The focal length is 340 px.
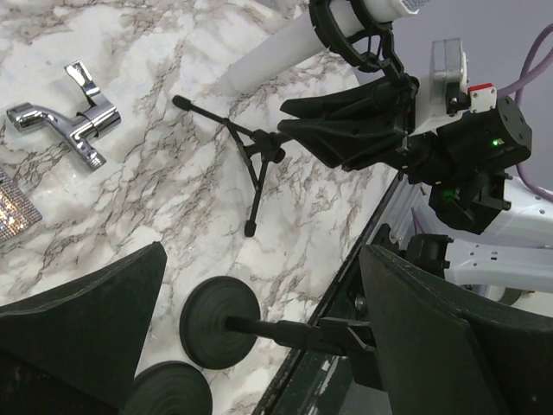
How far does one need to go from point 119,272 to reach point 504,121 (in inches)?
14.28

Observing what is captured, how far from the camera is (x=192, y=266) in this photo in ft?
1.320

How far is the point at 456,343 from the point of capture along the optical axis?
0.233 ft

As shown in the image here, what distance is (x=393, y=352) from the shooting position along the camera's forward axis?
0.109 meters

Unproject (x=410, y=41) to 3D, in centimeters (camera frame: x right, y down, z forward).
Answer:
(25.9, -33.5, 65.8)

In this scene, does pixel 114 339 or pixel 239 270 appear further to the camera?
pixel 239 270

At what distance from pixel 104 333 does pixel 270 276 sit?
392 mm

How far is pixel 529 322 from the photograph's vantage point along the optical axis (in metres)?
0.066

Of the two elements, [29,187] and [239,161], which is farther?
[239,161]

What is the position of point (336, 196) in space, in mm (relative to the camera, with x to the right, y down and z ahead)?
(105, -27, 615)

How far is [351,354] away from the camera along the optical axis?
0.855ft

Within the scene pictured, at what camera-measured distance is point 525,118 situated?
62.0cm

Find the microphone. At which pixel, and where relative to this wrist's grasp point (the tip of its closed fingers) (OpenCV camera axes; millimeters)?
(281, 54), offset (9, -157, 146)

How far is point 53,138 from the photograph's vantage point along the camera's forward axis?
0.321 m

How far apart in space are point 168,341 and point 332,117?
0.989 ft

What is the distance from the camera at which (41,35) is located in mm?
325

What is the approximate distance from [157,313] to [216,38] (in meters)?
0.372

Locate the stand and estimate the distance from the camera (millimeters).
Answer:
(269, 148), 422 millimeters

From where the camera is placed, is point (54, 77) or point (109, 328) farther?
point (54, 77)
